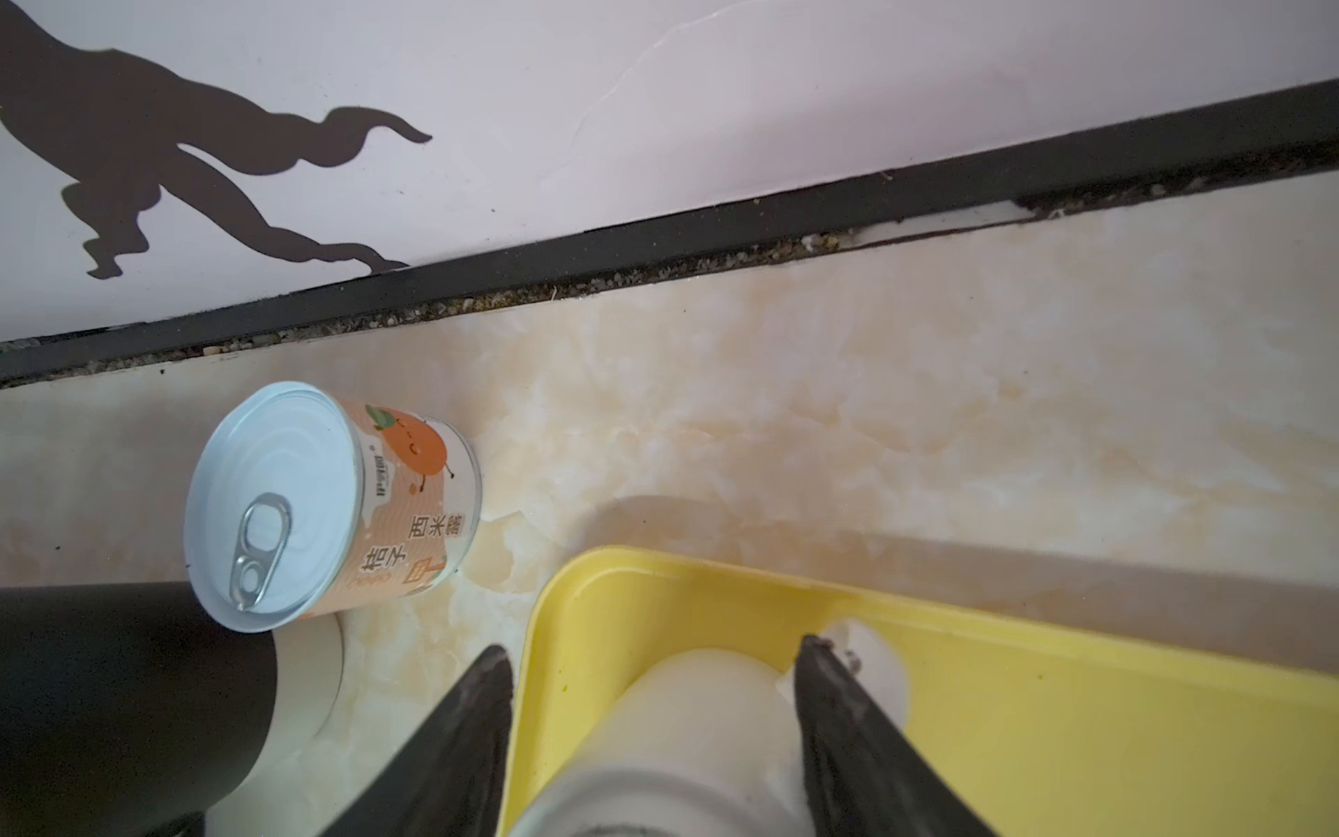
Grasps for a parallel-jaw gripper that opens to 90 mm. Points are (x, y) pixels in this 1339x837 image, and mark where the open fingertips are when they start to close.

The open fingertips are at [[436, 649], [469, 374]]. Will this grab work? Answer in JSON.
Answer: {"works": false, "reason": "slips"}

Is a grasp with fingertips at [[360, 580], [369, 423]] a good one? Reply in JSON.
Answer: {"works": false, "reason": "too_narrow"}

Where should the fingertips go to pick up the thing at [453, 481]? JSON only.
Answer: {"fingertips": [[330, 635], [365, 381]]}

